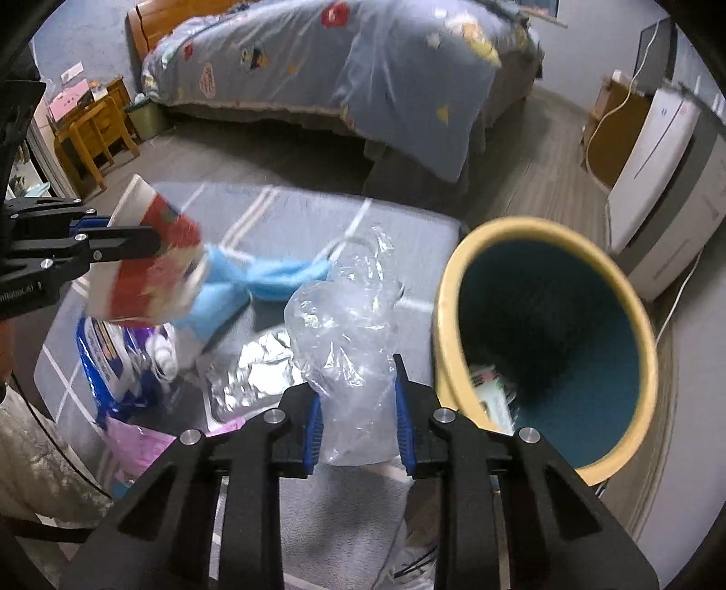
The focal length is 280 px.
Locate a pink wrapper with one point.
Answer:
[136, 445]

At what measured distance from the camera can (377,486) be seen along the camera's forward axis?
0.516ft

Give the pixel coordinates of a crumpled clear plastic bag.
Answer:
[345, 327]

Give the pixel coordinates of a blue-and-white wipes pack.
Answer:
(100,354)

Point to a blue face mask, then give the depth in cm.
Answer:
(282, 272), 21.3 cm

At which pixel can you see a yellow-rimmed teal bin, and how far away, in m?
[454, 282], 0.205 m

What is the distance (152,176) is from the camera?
0.821 meters

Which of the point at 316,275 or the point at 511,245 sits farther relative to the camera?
the point at 511,245

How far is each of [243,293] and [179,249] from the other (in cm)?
9.3

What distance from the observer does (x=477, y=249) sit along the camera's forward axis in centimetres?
22.5

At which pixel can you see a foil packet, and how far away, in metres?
[254, 368], 0.196 metres

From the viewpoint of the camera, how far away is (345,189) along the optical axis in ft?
2.236

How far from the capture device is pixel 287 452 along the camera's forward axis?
6.7 cm

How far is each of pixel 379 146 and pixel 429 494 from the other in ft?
2.044

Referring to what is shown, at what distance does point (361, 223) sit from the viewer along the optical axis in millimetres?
287

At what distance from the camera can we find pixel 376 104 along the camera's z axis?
41.3cm

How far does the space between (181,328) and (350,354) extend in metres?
0.168

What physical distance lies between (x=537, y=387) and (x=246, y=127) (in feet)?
4.203

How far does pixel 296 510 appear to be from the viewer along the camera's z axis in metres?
0.148

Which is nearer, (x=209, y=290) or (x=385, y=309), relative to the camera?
(x=385, y=309)

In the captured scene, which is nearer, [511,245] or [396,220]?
[511,245]

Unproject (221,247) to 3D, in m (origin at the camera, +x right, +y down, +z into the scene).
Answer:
(-0.154, -0.055, 0.281)

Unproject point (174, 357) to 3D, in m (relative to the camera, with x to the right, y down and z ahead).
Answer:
(-0.156, 0.051, 0.194)
